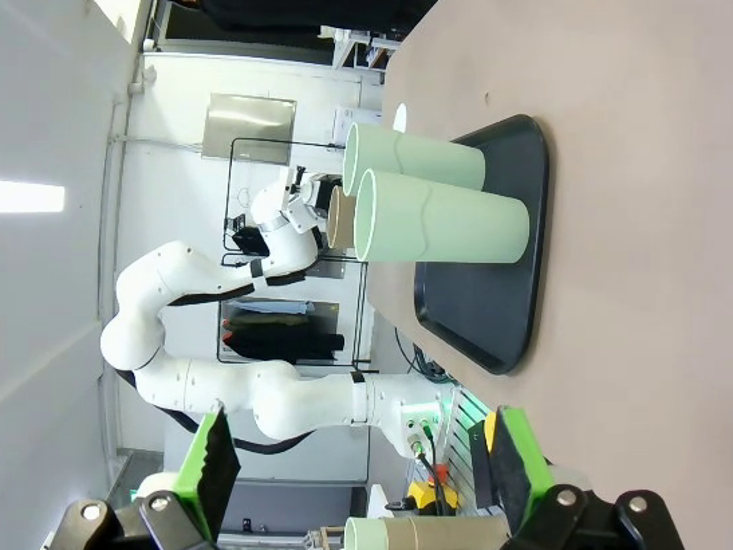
### Looking at this photo, what's the depth of the spot at 168,4 (feet)? Number only.
13.3

### Measure the straight-line distance from the spot at 432,428 to the spot at 350,341. [feet] Number only.
10.8

### Which object, the mint cups at pixel 436,224 or the spot at 205,125, has more distance to the camera?
spot at 205,125

### the depth at the spot at 142,57 (feet)? Number only.
13.1

### Between the mint cups at pixel 436,224 and the spot at 205,125, how far is it (feet)? Number only.
13.9

